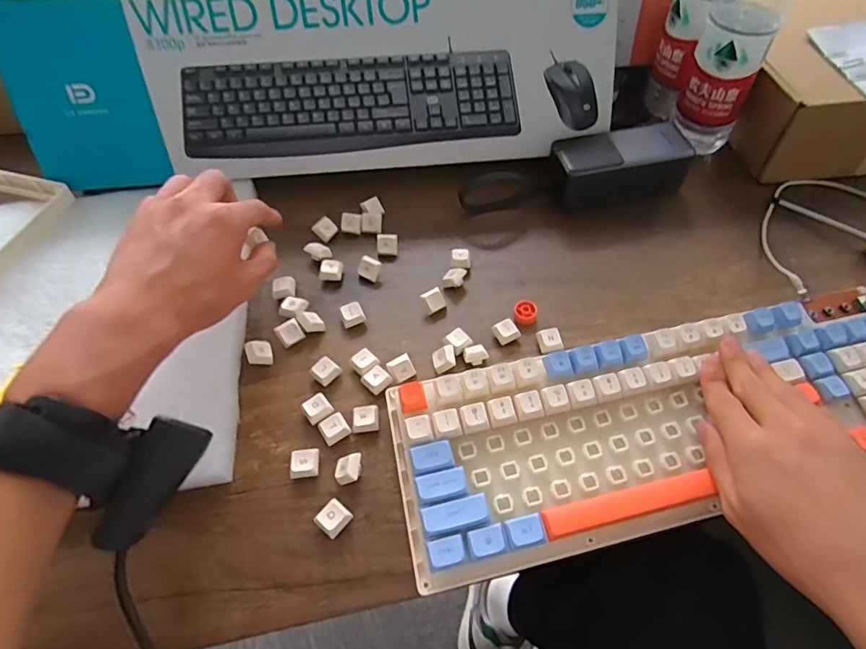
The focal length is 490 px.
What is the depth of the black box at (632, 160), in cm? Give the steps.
Edges: (562, 177), (695, 153)
True size ≈ 13.1 cm
Size in the image = √((695 − 562)² + (177 − 153)²) = 135 px
Depth = focal length × true size ÷ size in the image = 490 × 13.1 ÷ 135 = 47.5 cm
